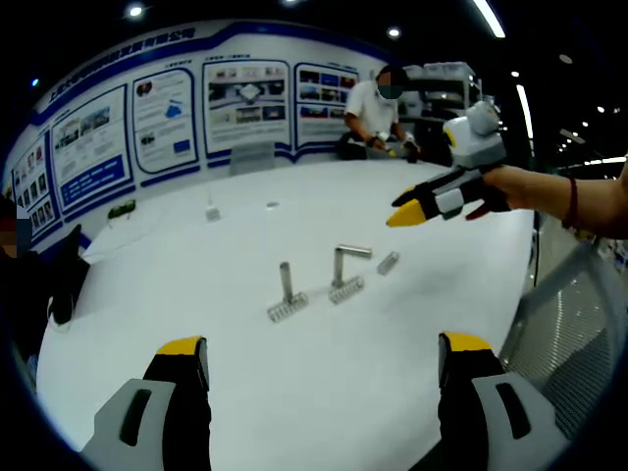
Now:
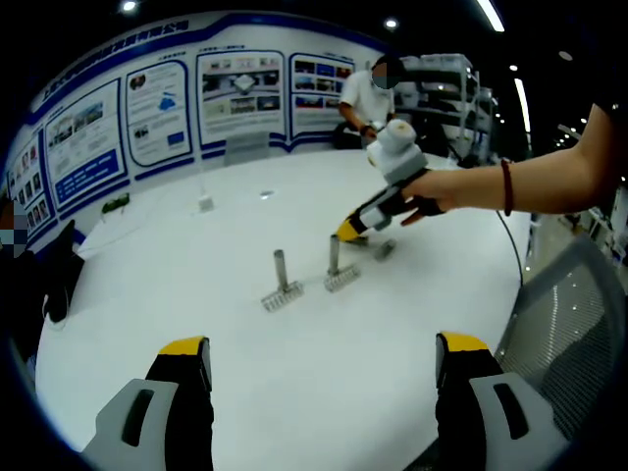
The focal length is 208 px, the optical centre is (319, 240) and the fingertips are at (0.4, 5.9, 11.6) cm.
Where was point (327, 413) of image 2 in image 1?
[329, 419]
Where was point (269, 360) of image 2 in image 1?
[273, 368]
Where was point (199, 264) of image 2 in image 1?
[205, 273]
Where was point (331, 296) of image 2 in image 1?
[335, 308]
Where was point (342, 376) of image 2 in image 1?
[346, 384]
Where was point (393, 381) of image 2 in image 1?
[397, 389]
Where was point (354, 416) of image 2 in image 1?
[357, 422]
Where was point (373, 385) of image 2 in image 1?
[376, 393]
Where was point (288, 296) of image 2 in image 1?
[293, 307]
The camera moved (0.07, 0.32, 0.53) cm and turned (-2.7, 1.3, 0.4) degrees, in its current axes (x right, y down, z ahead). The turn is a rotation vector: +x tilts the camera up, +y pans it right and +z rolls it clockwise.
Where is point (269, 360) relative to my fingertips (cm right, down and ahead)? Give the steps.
In image 1: (273, 368)
Lens distortion: too large to triangulate
Depth by eye ≈ 17.3 cm
Right of the camera ≈ -4.8 cm
Down from the camera ≈ 11.6 cm
Offset = (right, down, depth) - fingertips = (-4.8, 11.6, 17.3) - (0.4, 5.9, 11.6) = (-5.2, 5.7, 5.7) cm
Between the fingers? no
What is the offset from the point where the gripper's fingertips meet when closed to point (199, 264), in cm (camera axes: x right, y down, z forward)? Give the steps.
In image 1: (205, 273)
Lens distortion: too large to triangulate
Depth by eye ≈ 29.7 cm
Right of the camera ≈ -19.4 cm
Down from the camera ≈ 3.9 cm
Offset = (right, down, depth) - fingertips = (-19.4, 3.9, 29.7) - (0.4, 5.9, 11.6) = (-19.8, -2.0, 18.1) cm
Between the fingers? no
